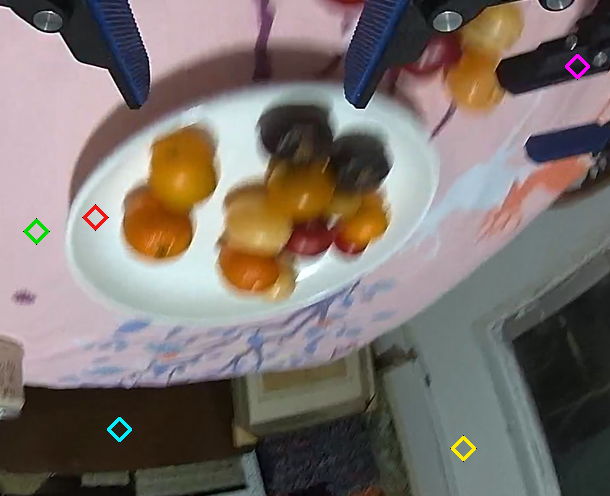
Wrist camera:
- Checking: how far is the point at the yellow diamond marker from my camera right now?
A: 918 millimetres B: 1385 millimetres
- B
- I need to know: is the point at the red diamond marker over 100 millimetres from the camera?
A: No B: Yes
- B
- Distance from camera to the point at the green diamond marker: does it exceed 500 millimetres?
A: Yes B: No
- B
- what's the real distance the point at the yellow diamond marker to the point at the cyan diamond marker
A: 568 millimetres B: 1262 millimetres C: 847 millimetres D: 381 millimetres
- B
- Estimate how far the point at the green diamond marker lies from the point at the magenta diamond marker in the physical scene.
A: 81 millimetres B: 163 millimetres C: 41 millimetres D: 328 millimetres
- D
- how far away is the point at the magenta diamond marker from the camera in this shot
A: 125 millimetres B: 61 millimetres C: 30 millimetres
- A
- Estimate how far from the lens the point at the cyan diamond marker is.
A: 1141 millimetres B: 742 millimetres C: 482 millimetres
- A
